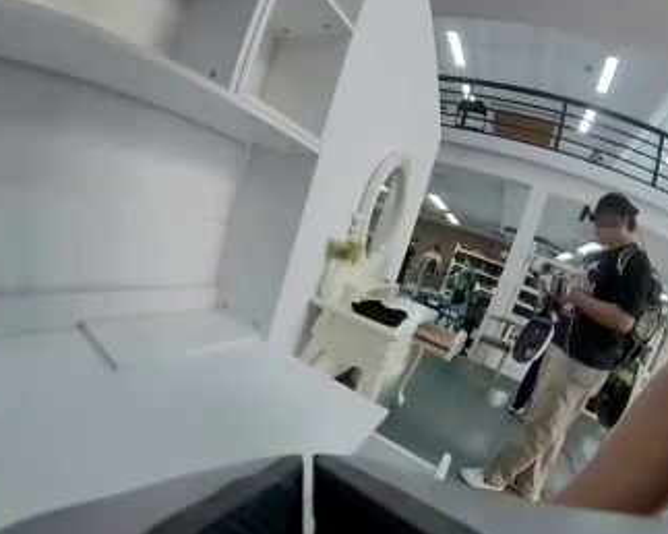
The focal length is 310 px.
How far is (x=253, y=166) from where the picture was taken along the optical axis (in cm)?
82.9

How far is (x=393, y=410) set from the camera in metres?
2.149

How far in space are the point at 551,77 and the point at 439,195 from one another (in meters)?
2.577

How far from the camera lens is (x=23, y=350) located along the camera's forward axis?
0.395 metres

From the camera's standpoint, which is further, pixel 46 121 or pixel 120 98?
pixel 120 98

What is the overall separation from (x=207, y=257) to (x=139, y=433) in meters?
0.553

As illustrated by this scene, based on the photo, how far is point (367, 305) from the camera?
1.532m

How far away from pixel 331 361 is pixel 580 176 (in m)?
3.985

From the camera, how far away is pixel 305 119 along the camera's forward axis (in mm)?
737

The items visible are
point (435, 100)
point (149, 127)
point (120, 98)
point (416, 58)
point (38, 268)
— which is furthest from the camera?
point (435, 100)

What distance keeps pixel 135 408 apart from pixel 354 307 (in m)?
1.103

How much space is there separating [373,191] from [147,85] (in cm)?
121.3

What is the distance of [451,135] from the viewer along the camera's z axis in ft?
13.317

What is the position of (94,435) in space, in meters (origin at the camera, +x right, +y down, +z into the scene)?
(-0.323, 0.222, 0.313)

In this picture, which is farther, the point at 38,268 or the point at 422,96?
the point at 422,96

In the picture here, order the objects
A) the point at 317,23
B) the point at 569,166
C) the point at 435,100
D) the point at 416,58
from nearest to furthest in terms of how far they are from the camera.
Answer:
the point at 317,23 → the point at 416,58 → the point at 435,100 → the point at 569,166

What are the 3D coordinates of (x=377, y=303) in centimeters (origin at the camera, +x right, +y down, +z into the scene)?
(22.6, 18.4, 160.5)

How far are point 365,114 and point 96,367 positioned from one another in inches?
52.04

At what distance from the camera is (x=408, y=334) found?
1.411 metres

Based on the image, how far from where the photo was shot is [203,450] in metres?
0.373

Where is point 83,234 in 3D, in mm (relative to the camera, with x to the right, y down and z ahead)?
(-502, -79, 523)

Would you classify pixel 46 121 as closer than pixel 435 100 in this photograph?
Yes

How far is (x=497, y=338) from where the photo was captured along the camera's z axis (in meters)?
3.726
